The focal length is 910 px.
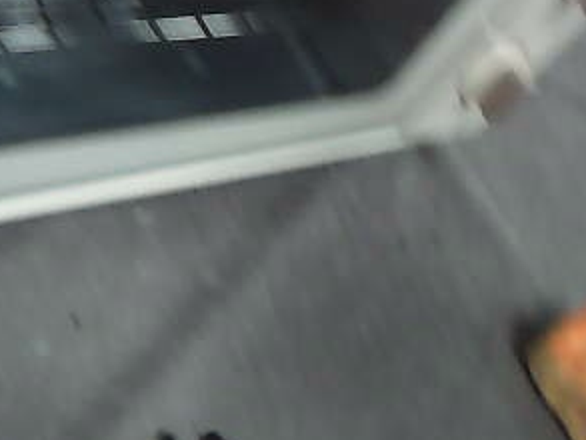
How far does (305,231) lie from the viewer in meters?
0.47

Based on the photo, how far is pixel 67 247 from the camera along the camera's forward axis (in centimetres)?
40.0

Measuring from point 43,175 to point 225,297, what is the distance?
0.11 meters

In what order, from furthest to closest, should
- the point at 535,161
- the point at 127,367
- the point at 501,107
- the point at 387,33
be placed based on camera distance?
the point at 535,161, the point at 501,107, the point at 387,33, the point at 127,367

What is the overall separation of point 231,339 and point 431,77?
16.4cm

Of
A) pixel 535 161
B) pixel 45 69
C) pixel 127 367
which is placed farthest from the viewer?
pixel 535 161

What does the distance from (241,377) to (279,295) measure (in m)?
0.05

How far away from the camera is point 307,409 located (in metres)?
0.41

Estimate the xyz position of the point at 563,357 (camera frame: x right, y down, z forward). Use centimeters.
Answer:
(12.9, 6.7, 45.6)

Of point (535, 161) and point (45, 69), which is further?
point (535, 161)

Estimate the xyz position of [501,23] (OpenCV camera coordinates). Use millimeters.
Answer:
(96, -91, 440)

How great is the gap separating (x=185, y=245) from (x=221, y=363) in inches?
2.45

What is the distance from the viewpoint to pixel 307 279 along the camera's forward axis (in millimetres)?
451

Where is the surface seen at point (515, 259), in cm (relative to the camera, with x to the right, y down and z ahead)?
(12.3, 2.2, 52.7)

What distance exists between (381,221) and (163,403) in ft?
0.57

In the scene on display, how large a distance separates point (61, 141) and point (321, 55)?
0.18m

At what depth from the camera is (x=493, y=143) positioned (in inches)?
22.83

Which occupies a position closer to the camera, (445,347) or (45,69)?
(45,69)

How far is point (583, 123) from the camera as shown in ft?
2.09

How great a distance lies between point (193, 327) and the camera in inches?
15.92

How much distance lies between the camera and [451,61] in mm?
456

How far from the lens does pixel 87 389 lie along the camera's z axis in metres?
0.36

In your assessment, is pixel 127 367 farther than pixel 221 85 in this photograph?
No
